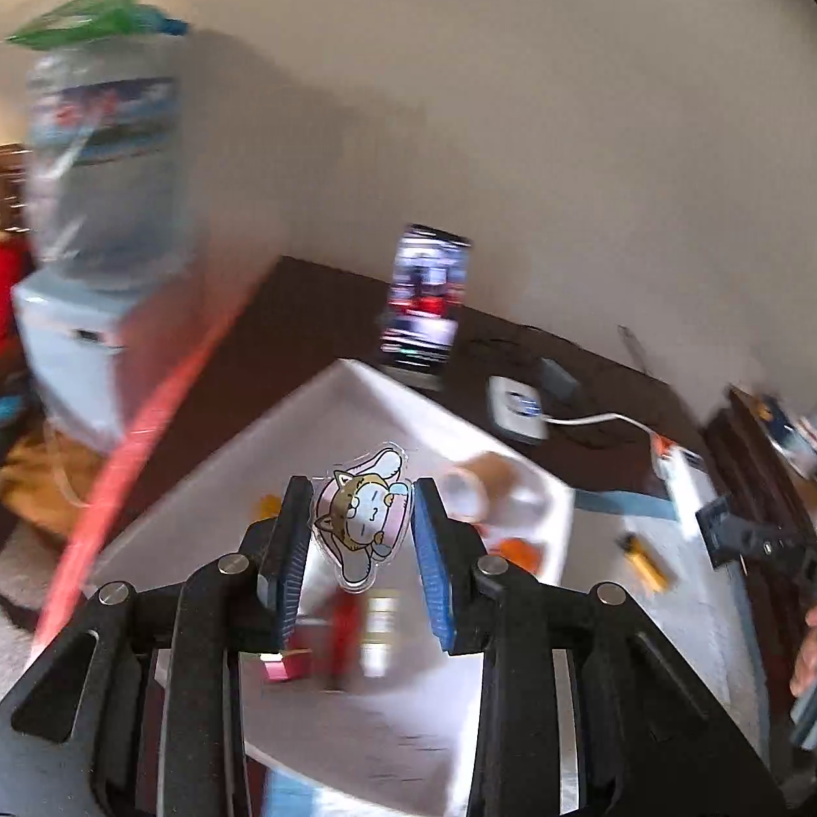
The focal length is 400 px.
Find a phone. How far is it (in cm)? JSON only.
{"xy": [426, 303], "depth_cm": 43.3}
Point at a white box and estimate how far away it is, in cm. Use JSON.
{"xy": [364, 414], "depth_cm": 39.6}
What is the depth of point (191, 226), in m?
0.591
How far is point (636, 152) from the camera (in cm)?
46.2
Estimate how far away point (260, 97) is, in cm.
50.0
